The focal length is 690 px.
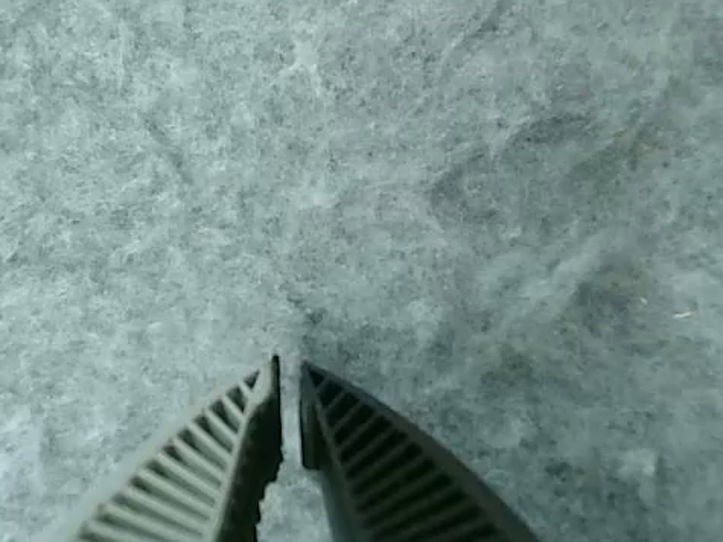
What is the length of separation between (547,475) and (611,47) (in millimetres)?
100

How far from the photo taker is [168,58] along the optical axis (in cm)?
17.2

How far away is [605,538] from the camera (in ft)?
0.466

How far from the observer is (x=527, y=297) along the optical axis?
0.505ft

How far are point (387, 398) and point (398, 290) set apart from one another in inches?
0.97

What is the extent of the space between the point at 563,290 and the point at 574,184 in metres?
0.025

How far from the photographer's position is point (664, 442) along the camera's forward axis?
14.6 cm

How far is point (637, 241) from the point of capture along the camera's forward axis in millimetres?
155

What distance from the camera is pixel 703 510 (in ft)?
0.467

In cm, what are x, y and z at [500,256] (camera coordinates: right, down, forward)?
(3.1, -0.3, 15.6)

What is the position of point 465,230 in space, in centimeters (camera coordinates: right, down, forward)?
(2.4, -0.9, 15.8)

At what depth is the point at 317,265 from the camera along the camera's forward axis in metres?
0.159

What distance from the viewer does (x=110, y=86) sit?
0.171 m

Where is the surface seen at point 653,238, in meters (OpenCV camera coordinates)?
(0.065, -0.007, 0.155)

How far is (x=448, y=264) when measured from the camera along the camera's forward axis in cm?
15.7

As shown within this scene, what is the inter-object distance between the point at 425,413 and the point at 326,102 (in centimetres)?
7.7

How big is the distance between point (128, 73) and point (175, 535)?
4.81 inches

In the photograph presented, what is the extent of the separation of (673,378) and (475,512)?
7.7cm
